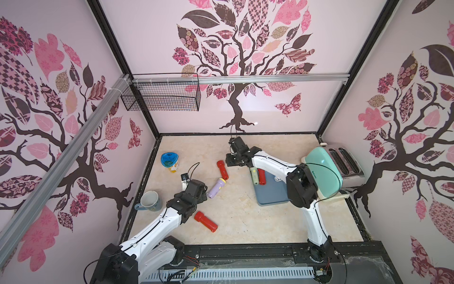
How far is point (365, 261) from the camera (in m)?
0.74
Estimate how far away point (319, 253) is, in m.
0.66
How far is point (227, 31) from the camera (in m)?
0.79
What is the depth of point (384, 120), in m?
0.76
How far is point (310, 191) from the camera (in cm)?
57.8
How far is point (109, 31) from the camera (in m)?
0.75
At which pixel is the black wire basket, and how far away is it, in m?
(137, 96), 0.976 m
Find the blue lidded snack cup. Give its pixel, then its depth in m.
(169, 160), 0.961 m
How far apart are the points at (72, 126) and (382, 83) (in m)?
1.27
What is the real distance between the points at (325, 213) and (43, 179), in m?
1.13
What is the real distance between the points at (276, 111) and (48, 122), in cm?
108.7
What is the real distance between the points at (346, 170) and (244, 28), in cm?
82.2
